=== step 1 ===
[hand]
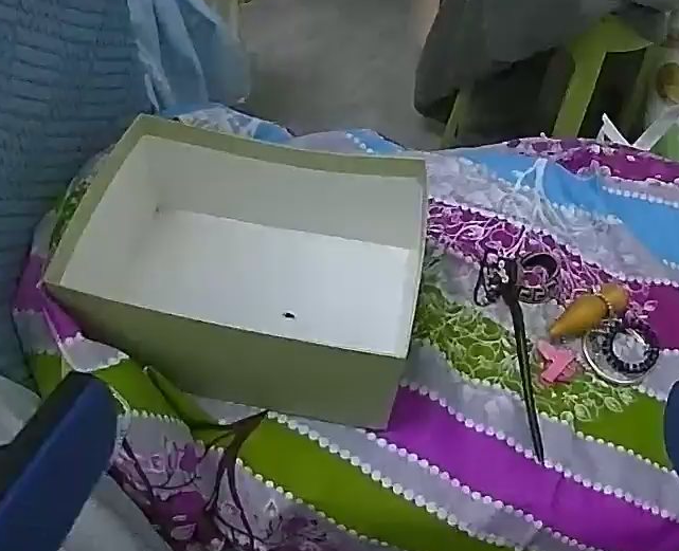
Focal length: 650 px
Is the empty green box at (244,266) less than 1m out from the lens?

Yep.

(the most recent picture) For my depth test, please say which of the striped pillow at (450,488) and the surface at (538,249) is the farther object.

The surface at (538,249).

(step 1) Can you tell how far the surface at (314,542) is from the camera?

Approx. 0.462m.

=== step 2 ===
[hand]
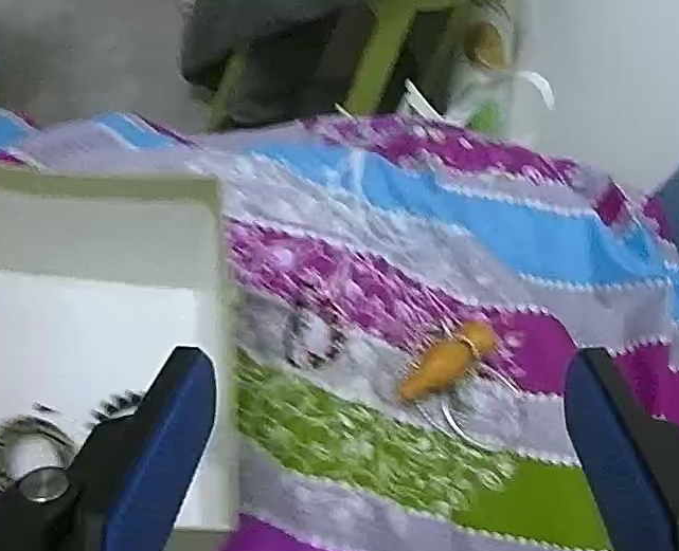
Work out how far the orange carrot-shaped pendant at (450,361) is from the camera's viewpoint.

Approx. 0.405m.

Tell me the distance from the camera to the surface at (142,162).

Approx. 0.442m.

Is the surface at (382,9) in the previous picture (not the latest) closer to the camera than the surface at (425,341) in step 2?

Nope.

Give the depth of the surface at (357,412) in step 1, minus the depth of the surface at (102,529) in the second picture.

0.374m.

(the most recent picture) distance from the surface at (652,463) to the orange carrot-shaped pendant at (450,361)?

Approx. 0.325m.

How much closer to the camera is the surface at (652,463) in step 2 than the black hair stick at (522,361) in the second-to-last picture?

0.417m.

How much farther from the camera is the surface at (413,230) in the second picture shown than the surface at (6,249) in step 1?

0.075m.

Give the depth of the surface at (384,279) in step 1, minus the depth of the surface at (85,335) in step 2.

0.185m.

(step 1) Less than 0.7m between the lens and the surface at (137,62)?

Yep.

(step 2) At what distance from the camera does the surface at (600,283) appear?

Approx. 0.506m.

